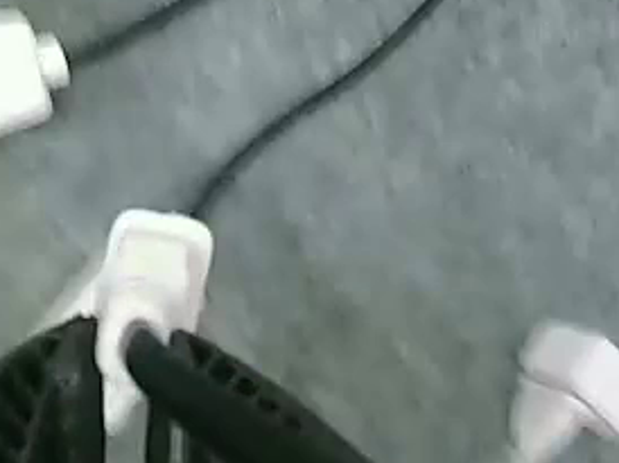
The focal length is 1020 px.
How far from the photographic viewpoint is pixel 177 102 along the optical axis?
29.9 centimetres

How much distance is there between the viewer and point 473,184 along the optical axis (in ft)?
1.127

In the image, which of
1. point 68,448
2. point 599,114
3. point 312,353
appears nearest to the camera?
point 68,448

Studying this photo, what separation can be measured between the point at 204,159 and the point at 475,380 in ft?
0.393

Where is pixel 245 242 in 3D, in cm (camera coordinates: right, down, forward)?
(-2.0, 0.3, 31.0)

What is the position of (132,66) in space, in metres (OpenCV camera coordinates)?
(-0.052, -0.048, 0.294)

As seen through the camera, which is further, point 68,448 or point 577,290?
point 577,290

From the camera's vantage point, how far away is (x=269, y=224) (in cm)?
31.3

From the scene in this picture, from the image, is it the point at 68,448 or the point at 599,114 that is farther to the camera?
the point at 599,114

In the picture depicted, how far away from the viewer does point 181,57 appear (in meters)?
0.299

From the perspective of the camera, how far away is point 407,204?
332 mm

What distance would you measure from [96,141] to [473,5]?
13.5 centimetres

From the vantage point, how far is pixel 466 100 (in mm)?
341

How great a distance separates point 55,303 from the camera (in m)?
0.293

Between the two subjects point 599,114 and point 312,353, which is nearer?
point 312,353

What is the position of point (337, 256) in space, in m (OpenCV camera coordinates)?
(0.009, 0.008, 0.322)

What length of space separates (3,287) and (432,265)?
13.7 centimetres

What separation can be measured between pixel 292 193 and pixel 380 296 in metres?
0.045

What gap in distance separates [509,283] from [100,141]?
14.6 centimetres

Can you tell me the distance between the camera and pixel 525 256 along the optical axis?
354mm

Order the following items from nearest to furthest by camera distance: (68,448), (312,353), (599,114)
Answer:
(68,448) < (312,353) < (599,114)

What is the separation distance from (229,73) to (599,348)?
14.7 cm

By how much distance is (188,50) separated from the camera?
0.982 ft
